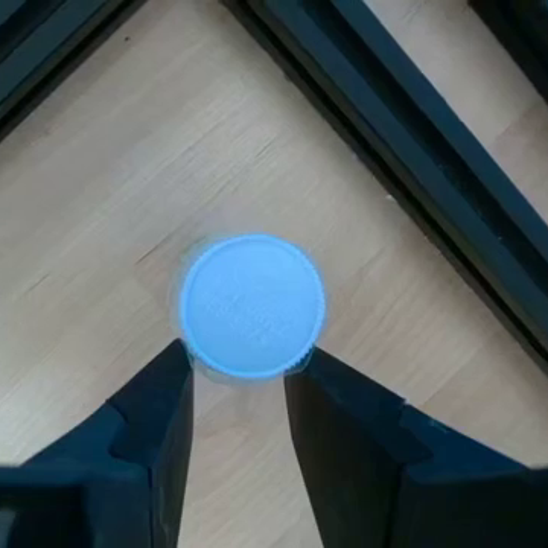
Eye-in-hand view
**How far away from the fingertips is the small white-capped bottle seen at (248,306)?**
About 2.9 centimetres

